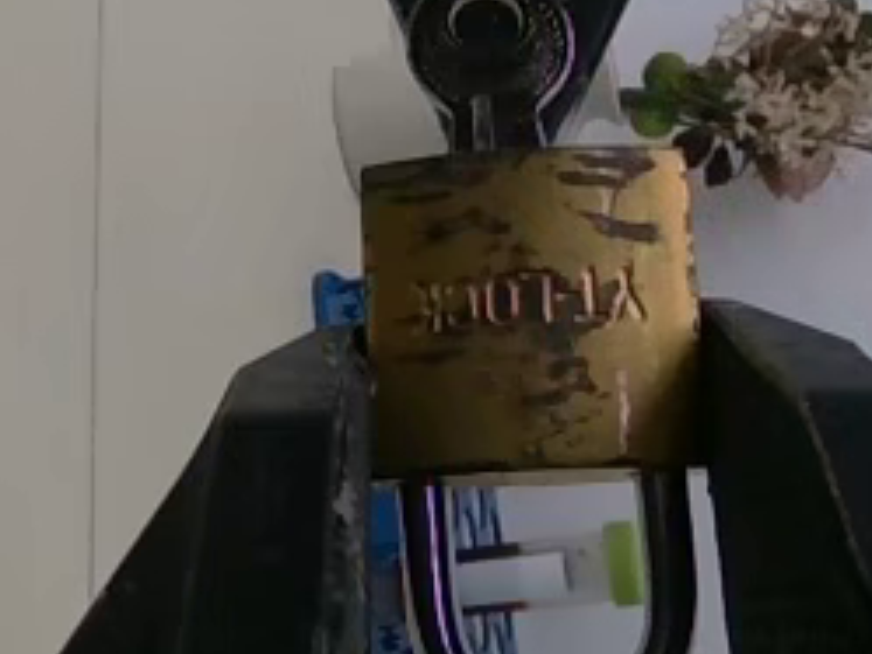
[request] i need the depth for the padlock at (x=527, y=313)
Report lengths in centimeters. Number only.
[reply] 9.9
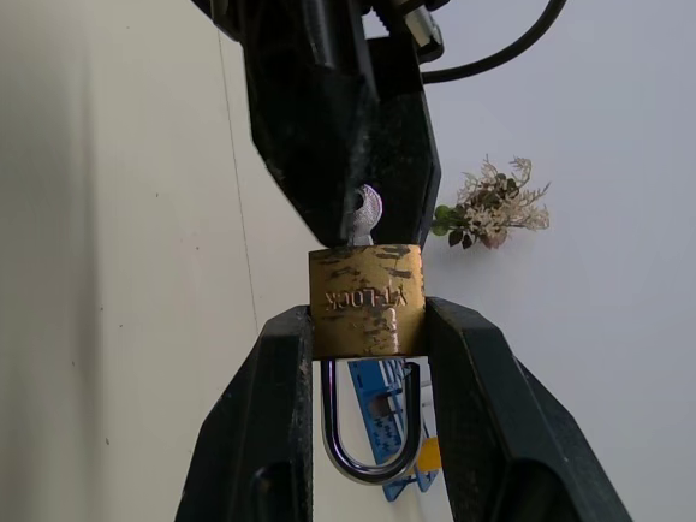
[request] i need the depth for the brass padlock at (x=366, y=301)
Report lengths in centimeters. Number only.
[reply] 9.7
